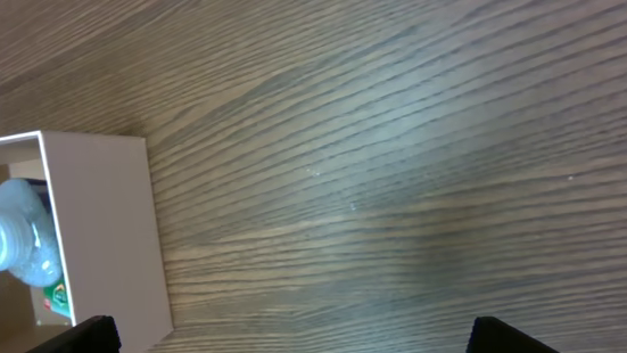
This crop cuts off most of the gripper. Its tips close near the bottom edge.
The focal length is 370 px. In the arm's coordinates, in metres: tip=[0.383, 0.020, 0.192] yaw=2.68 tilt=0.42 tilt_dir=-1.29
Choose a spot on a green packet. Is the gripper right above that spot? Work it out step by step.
Green packet: at (57, 305)
Spot straight below the gripper: (364, 219)
Gap right in the picture ≈ -0.288 m
Gap up in the picture ≈ -0.096 m
Picture right, in the arm's axes = (cos(yaw), sin(yaw)) = (cos(2.68), sin(2.68)) = (-0.895, 0.445)
Picture up, in the arm's axes = (-sin(yaw), cos(yaw)) = (-0.445, -0.895)
Move = gap right × picture right + gap up × picture up = -0.288 × (-0.895, 0.445) + (-0.096) × (-0.445, -0.895) = (0.300, -0.042) m
New position = tip + move = (0.383, 0.020) + (0.300, -0.042) = (0.683, -0.022) m
Length of the move = √(0.300² + (-0.042)²) = 0.303 m
Lined up (within 0.02 m)? 0.303 ≥ 0.02, so no
